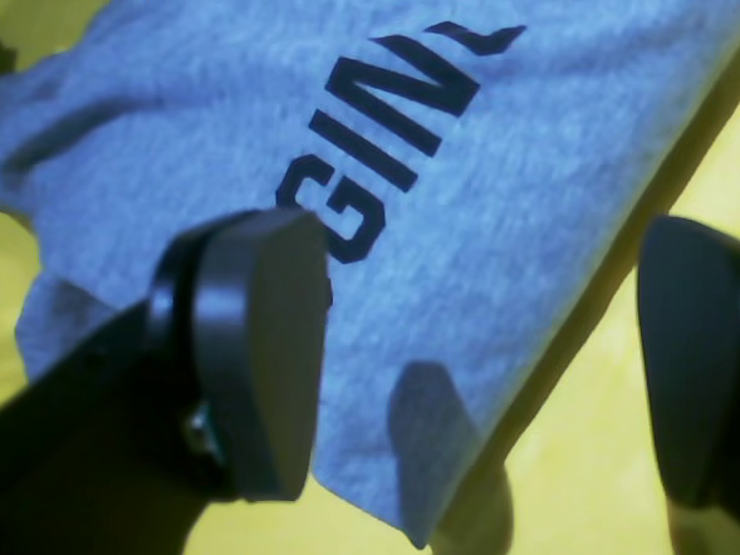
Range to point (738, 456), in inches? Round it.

3 in

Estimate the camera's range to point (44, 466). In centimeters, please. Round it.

7 cm

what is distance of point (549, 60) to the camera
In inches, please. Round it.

7 in

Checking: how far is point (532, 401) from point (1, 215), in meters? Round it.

0.23 m

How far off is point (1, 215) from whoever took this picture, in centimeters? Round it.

31 cm

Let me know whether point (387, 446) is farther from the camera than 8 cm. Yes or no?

yes

